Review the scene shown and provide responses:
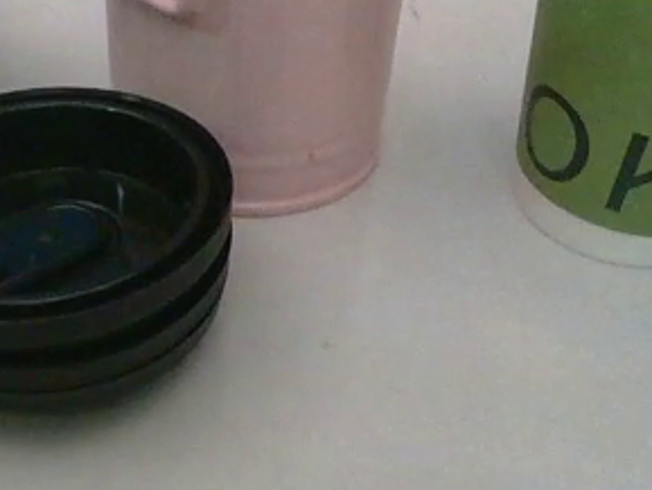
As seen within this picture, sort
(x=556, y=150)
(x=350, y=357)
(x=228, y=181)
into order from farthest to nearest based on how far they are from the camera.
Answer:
(x=556, y=150) > (x=350, y=357) > (x=228, y=181)

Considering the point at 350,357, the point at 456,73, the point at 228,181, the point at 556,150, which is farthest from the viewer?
the point at 456,73

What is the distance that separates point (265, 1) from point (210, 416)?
104 mm

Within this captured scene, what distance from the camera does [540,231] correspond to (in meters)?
0.276

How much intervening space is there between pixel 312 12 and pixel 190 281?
3.24 inches

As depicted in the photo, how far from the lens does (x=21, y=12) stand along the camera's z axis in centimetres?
35.5

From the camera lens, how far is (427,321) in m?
0.242

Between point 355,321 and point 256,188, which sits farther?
point 256,188

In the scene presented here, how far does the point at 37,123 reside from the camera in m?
0.229

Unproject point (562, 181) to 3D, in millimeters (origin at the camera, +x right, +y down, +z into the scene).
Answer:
(67, -18, 259)

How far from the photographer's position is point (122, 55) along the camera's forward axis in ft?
0.819

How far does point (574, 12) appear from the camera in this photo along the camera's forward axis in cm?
22.9

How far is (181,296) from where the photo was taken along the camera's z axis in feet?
0.640

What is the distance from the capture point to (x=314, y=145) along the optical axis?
10.15 inches

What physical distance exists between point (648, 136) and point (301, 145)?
9.3 cm

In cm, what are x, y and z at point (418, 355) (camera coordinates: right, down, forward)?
(2.3, 2.8, 23.2)

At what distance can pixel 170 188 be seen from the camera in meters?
0.223

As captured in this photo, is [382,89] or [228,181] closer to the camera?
[228,181]

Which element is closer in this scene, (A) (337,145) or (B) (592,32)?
(B) (592,32)

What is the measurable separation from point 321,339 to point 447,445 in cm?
4.3

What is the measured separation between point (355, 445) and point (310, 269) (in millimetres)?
61

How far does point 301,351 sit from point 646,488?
86 millimetres

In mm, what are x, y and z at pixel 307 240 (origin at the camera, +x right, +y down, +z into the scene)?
(-6, -2, 263)
